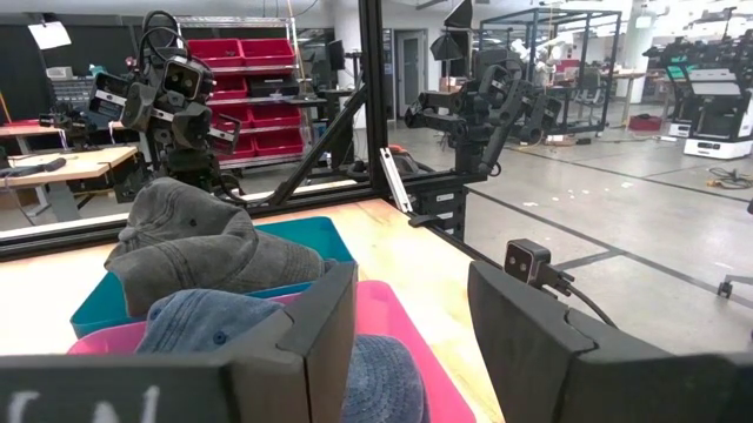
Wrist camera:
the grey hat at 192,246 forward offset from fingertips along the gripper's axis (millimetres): 215
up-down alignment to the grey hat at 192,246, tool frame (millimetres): down 88
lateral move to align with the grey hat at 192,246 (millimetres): left 180
